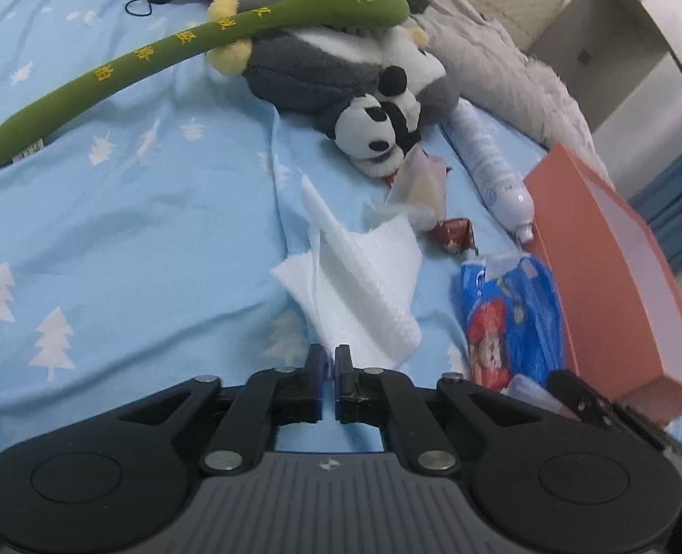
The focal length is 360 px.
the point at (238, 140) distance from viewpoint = 28.9 centimeters
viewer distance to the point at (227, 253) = 22.7 centimeters
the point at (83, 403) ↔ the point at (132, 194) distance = 13.8 centimeters
